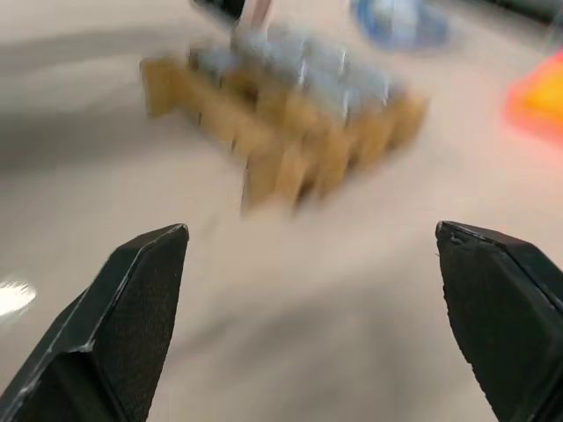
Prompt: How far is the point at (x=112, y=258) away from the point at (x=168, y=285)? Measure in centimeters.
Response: 2 cm.

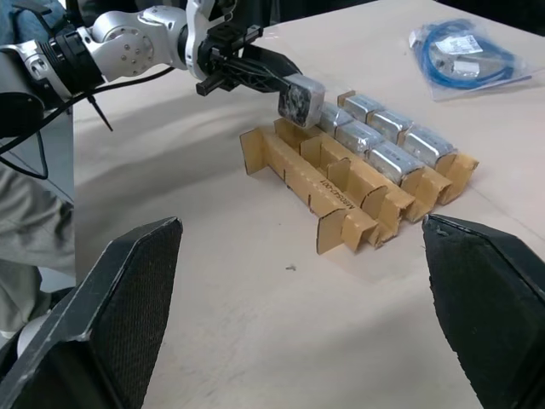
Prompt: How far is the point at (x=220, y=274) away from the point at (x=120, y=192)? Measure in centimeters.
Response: 17 cm.

